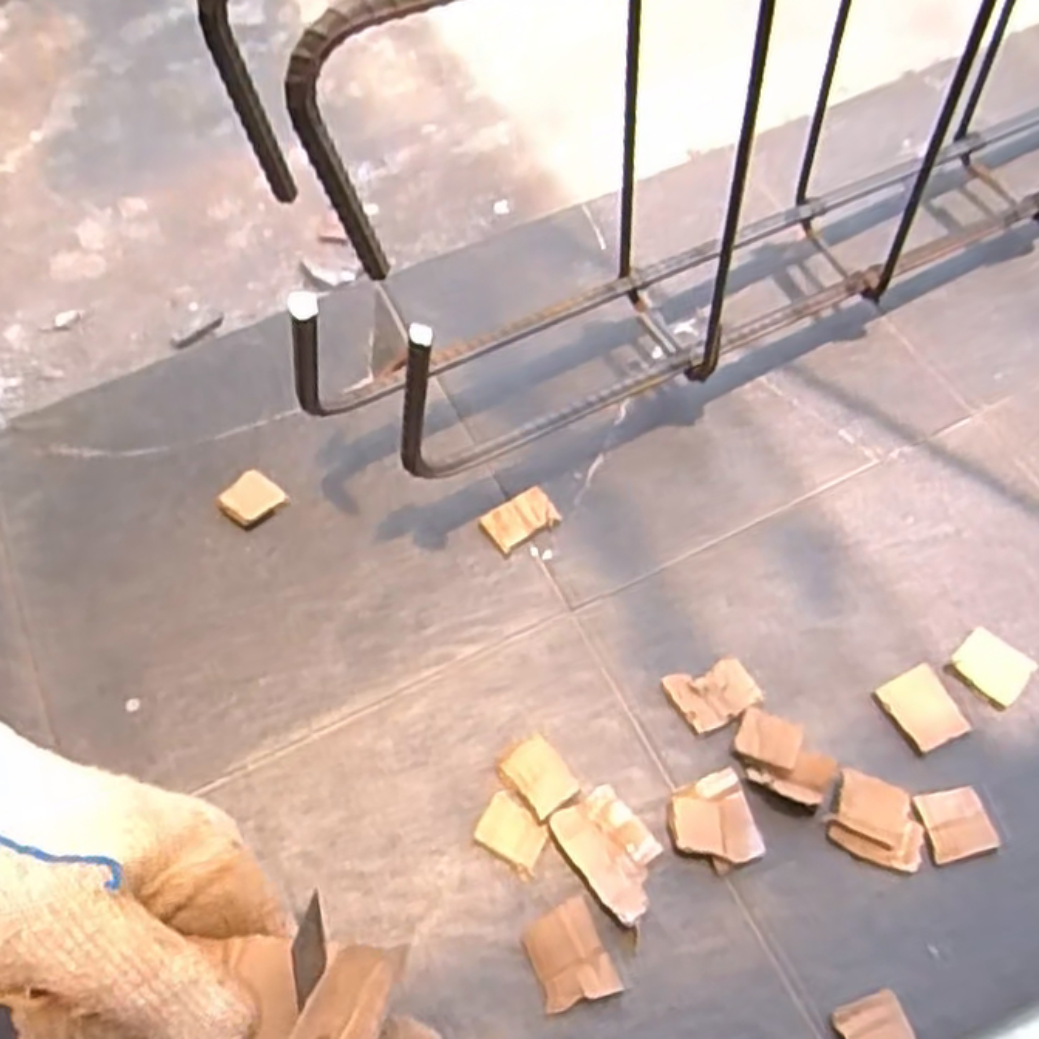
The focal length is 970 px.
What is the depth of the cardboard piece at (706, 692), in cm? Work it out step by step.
Endpoints: (678, 712), (746, 668)
Real size ≈ 4.5 cm
Size in pixels = sqrt((746 - 678)^2 + (712 - 668)^2) = 81 px
Distance from the camera = focal length * real size / size in pixels = 970 * 4.5 / 81 = 53.9 cm
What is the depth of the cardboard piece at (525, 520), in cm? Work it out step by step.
Endpoints: (488, 538), (550, 499)
Real size ≈ 4.5 cm
Size in pixels = sqrt((550 - 488)^2 + (538 - 499)^2) = 73 px
Distance from the camera = focal length * real size / size in pixels = 970 * 4.5 / 73 = 59.8 cm
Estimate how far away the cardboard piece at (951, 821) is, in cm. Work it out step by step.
Endpoints: (946, 790), (969, 858)
Real size ≈ 3.8 cm
Size in pixels = sqrt((969 - 946)^2 + (858 - 790)^2) = 72 px
Distance from the camera = focal length * real size / size in pixels = 970 * 3.8 / 72 = 51.2 cm
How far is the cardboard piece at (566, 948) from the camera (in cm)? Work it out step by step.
Endpoints: (564, 901), (597, 1000)
Real size ≈ 5.3 cm
Size in pixels = sqrt((597 - 564)^2 + (1000 - 901)^2) = 104 px
Distance from the camera = focal length * real size / size in pixels = 970 * 5.3 / 104 = 49.4 cm
